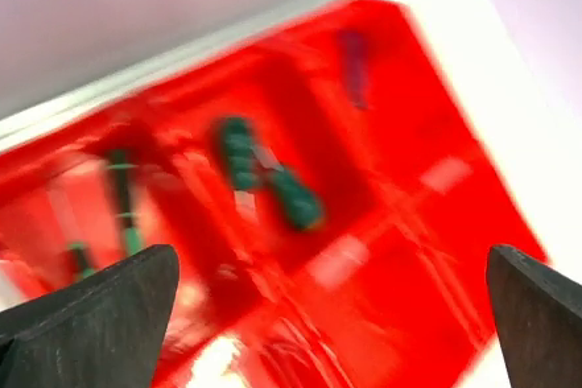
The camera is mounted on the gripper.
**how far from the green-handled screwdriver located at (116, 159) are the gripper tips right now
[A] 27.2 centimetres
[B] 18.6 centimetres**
[A] 27.2 centimetres

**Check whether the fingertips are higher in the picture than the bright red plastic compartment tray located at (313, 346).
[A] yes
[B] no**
[A] yes

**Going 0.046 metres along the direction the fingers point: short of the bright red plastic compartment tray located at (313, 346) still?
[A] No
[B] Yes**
[B] Yes

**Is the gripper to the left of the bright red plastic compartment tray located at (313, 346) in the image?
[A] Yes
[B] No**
[B] No

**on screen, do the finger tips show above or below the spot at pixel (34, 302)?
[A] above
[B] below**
[A] above

